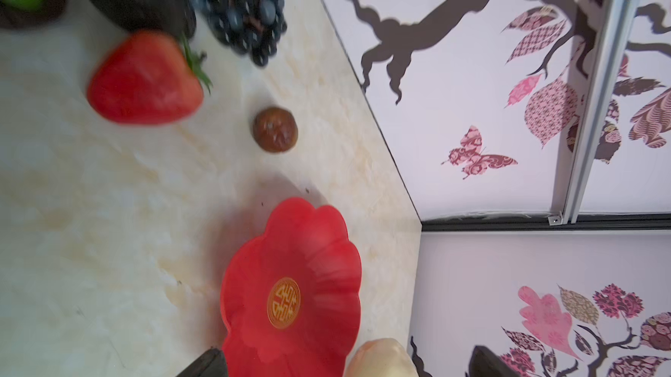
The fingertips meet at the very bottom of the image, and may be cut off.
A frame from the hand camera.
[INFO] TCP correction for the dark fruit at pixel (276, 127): 7.6 centimeters to the left, 4.4 centimeters up.
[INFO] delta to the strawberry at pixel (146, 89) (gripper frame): 14.4 centimeters to the left, 8.3 centimeters up, 14.4 centimeters forward.
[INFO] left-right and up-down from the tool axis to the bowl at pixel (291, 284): 7.2 centimeters to the left, 14.6 centimeters down.
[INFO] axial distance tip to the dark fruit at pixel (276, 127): 23.9 centimeters.
